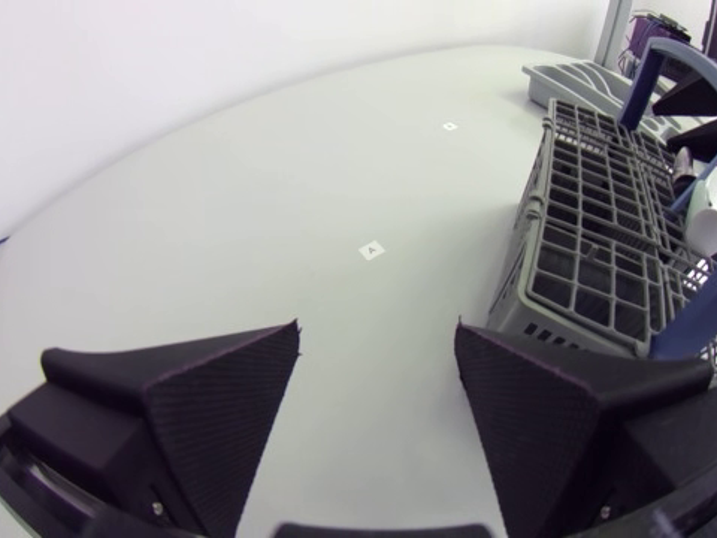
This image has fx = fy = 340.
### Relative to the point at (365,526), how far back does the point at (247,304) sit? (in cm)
9.9 cm

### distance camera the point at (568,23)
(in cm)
78.4 cm

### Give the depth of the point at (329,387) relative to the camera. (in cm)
21.9 cm

